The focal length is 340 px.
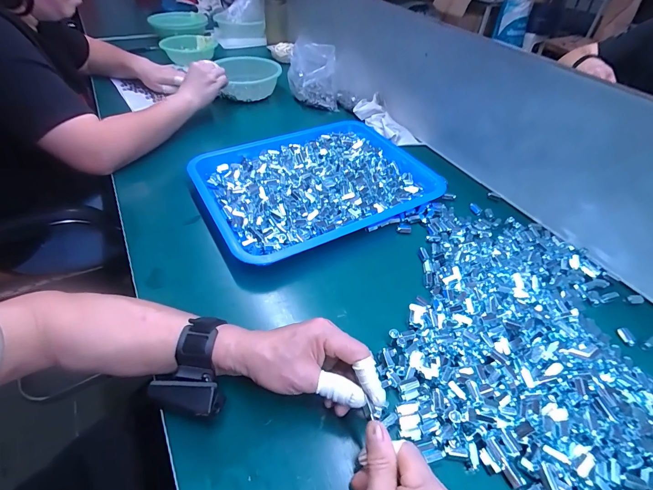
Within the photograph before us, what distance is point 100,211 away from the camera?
2.594 ft

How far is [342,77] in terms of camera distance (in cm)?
85.2

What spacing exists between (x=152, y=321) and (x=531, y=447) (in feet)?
1.287

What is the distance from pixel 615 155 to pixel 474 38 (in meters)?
0.289

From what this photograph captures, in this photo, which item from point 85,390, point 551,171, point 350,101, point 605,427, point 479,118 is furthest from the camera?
point 85,390

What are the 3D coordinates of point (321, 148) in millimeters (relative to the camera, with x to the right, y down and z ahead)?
(-9, -189, 657)

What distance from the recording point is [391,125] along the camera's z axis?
2.509 ft

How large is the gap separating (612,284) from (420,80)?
498 millimetres

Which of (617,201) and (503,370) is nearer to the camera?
(503,370)

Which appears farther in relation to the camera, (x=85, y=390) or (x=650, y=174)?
(x=85, y=390)

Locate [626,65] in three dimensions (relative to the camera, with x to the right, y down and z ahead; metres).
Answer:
(0.799, -0.478, 0.899)

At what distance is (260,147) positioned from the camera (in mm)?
657

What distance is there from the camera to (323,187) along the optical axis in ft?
1.931

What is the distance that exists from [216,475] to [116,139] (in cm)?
57.6

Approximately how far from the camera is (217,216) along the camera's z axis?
20.70 inches

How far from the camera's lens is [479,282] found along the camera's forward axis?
0.443 metres

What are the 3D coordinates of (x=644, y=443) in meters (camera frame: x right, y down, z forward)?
(0.302, 0.189, 0.321)

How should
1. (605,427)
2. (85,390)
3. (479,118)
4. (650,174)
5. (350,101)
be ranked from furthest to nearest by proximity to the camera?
(85,390) > (350,101) > (479,118) > (650,174) > (605,427)

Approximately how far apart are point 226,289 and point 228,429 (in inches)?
6.92

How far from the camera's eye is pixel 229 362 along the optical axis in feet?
1.070

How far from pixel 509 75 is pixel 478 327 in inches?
16.68

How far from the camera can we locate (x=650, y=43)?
852 mm

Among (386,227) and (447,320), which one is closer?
(447,320)
